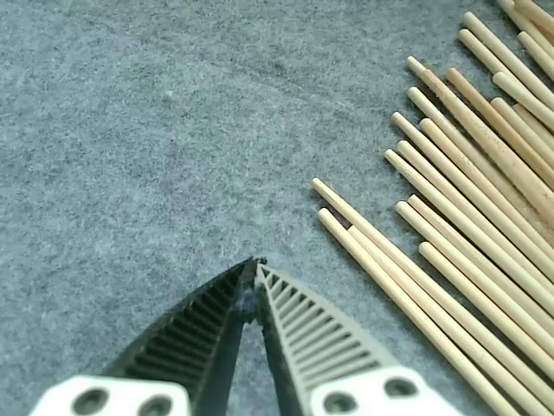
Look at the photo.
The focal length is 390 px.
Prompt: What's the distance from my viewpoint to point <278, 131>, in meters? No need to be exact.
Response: 0.19

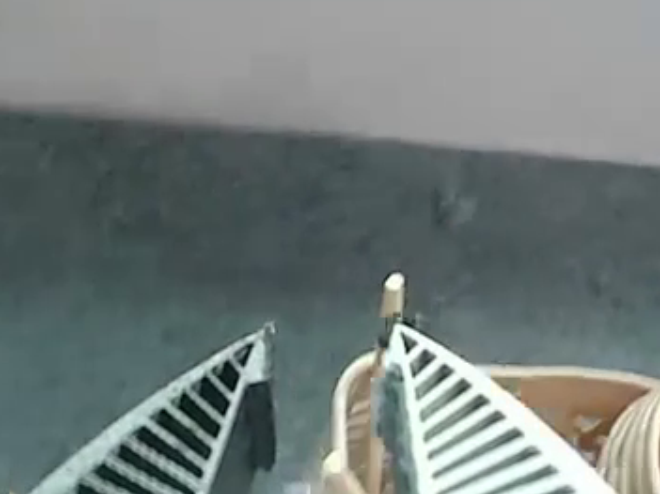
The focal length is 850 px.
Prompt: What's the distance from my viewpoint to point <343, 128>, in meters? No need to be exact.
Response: 0.47

